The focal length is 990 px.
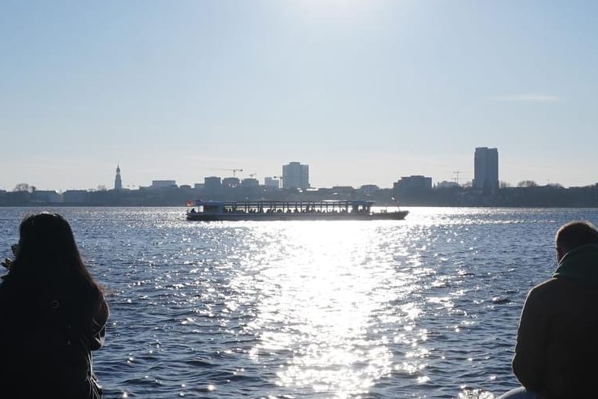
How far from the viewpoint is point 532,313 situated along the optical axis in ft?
20.9

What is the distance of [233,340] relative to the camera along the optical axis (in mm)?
20419

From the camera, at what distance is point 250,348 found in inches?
751

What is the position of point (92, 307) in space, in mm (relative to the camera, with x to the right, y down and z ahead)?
(-1170, 612, 5621)

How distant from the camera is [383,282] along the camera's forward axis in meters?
37.8

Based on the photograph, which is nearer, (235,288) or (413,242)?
(235,288)

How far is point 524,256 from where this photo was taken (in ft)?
173

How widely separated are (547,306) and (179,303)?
22.5m

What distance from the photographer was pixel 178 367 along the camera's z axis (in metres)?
16.7

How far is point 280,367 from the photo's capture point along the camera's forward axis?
16.9 meters

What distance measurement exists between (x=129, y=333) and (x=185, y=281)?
1543 cm

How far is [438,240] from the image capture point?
7733 centimetres

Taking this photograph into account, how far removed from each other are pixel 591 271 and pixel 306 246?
66.9 metres

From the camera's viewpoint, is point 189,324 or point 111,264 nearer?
point 189,324

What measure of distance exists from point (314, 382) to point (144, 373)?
276 cm

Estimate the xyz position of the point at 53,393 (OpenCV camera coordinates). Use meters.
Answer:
(-1.38, 1.08, 5.59)

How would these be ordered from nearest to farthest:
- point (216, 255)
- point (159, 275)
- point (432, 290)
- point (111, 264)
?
point (432, 290) → point (159, 275) → point (111, 264) → point (216, 255)

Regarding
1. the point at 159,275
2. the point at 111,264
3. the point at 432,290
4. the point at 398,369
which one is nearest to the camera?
the point at 398,369

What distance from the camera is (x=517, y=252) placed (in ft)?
186

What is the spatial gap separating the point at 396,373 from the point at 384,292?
16.6 m

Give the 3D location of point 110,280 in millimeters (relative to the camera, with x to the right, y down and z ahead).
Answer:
(-7021, 3009, 37094)

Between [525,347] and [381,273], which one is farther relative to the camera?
[381,273]

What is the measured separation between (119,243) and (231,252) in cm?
1161
